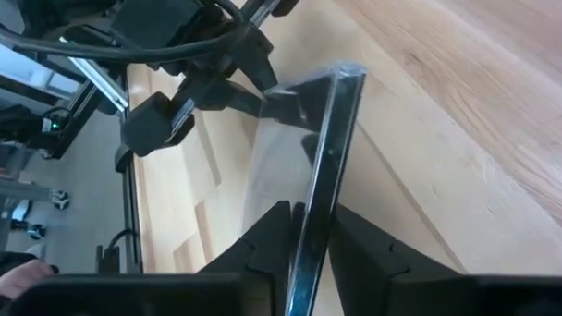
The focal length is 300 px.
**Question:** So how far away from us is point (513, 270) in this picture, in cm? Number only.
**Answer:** 13.6

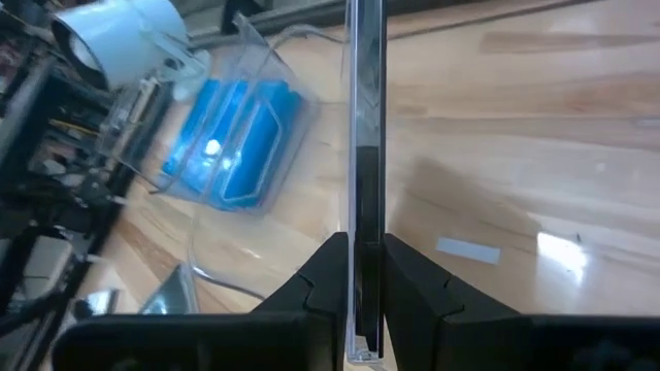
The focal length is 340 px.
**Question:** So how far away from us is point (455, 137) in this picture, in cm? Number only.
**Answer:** 24.4

